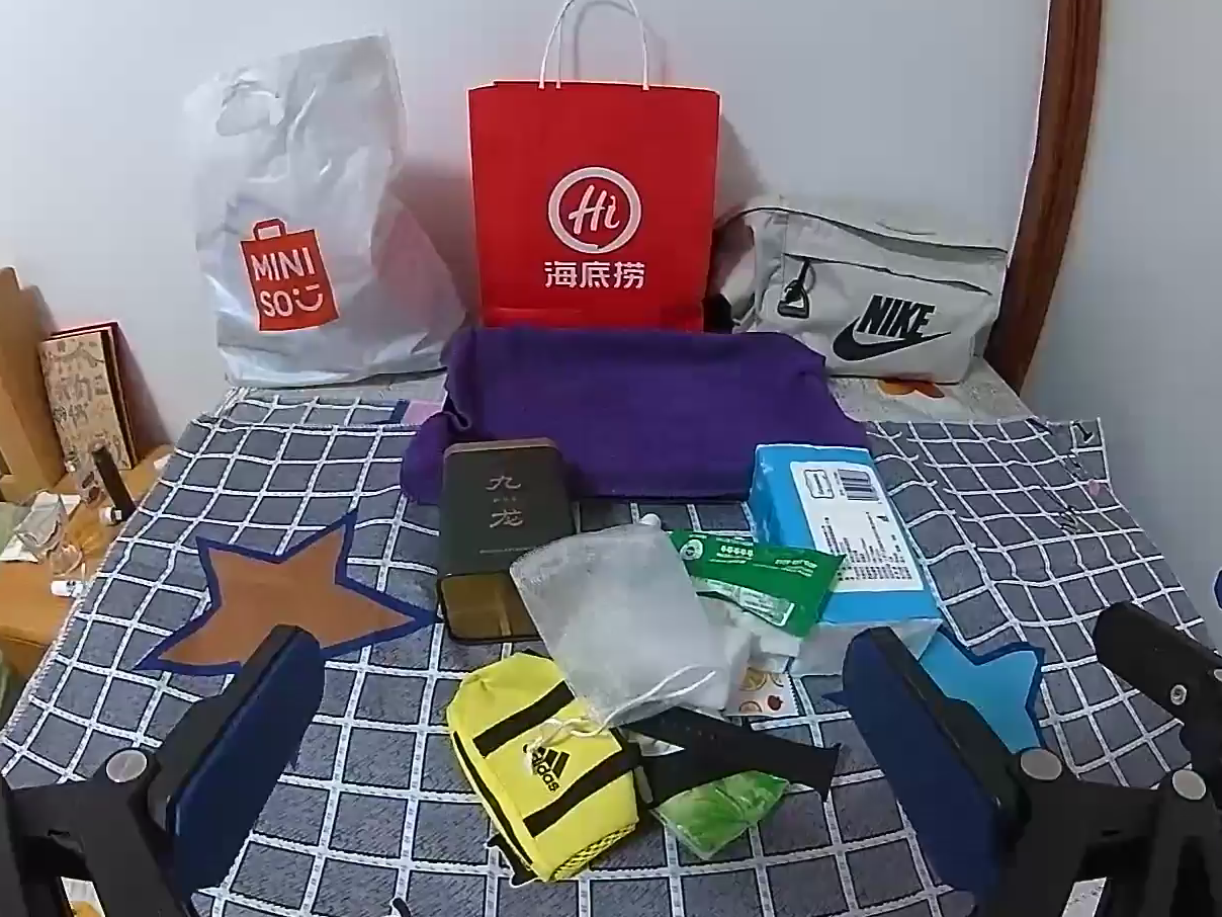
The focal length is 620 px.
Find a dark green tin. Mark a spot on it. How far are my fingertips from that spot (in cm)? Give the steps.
Where the fingertips would meet: pixel (584, 617), depth ≈ 13.1 cm
Dark green tin: pixel (499, 529), depth ≈ 34.4 cm
Forward = object depth − fingertip depth = 34.4 − 13.1 = 21.3 cm
Right of the fingertips ≈ -4.8 cm
Down from the fingertips ≈ 0.7 cm
Total distance = √(forward² + right² + down²) = √(21.3² + (-4.8)² + 0.7²) = 21.8 cm
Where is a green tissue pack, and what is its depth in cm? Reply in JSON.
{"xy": [721, 806], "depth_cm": 25.5}
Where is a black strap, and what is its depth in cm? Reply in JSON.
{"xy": [734, 747], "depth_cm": 27.3}
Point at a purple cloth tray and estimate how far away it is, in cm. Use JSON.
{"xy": [644, 407], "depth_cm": 55.3}
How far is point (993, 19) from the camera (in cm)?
49.9
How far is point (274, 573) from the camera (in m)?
0.38
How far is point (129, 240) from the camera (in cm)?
61.8
